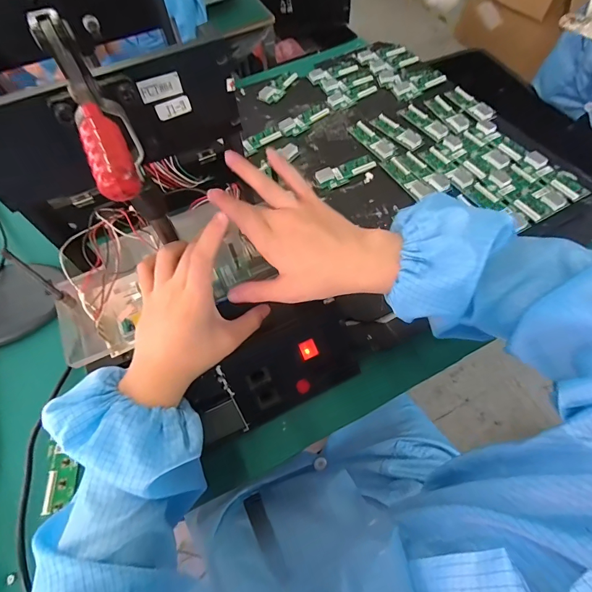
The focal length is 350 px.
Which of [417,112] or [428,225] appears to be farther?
[417,112]

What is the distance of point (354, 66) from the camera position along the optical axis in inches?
27.44

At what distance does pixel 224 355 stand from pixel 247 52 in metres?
1.18

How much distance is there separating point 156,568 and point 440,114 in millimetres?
725

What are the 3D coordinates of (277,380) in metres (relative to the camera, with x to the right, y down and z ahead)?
(-0.020, 0.091, 0.383)

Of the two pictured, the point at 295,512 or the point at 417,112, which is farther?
the point at 417,112

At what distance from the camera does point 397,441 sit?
566 millimetres

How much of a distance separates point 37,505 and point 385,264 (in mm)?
423

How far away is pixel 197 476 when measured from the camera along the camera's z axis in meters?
0.32

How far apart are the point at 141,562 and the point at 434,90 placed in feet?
2.57

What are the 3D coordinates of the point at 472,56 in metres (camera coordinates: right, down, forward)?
(0.499, -0.678, 1.001)

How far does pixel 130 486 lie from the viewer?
0.822 ft

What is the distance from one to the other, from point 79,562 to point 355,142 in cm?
61.7

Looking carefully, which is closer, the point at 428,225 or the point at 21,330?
the point at 428,225

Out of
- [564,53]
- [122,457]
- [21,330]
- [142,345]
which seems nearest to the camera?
[122,457]

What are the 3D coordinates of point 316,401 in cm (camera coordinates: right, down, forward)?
(2.3, 12.3, 41.3)

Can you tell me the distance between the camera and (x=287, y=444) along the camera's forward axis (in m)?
0.40

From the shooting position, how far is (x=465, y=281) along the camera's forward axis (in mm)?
249

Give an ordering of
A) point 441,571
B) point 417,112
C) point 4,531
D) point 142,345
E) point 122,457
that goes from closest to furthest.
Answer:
point 441,571 < point 122,457 < point 142,345 < point 4,531 < point 417,112

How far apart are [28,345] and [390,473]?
0.54 metres

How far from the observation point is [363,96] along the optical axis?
0.66 meters

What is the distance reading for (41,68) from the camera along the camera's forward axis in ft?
1.49

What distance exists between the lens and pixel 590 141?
83.6cm
